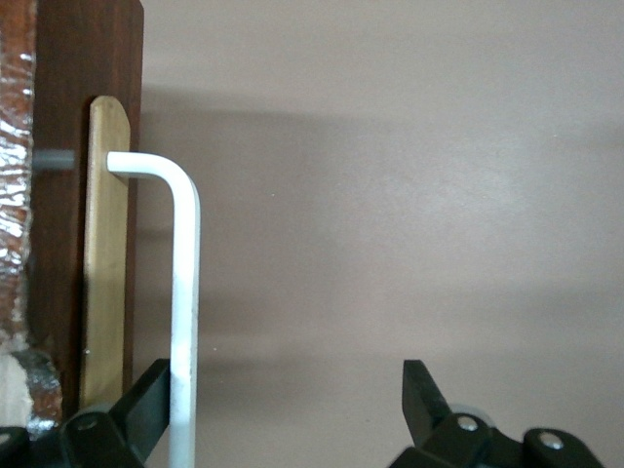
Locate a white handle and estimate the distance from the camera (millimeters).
x=182, y=292, 138 millimeters
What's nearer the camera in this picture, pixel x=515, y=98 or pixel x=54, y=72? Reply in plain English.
Pixel x=54, y=72 is nearer.
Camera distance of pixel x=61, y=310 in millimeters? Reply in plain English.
About 119 millimeters from the camera.
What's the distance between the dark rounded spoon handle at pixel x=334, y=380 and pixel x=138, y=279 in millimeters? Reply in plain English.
I don't see any dark rounded spoon handle in this image.
